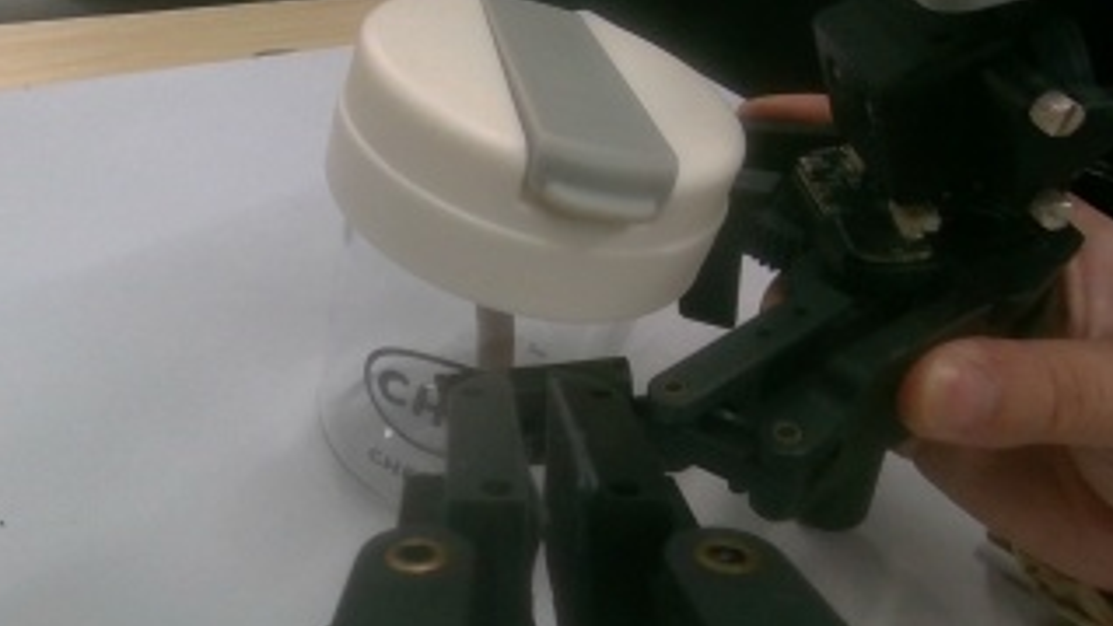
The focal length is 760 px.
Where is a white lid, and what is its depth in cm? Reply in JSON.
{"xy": [484, 222], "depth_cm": 12.7}
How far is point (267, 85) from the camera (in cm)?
36.0
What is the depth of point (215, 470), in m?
0.203
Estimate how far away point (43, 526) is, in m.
0.181
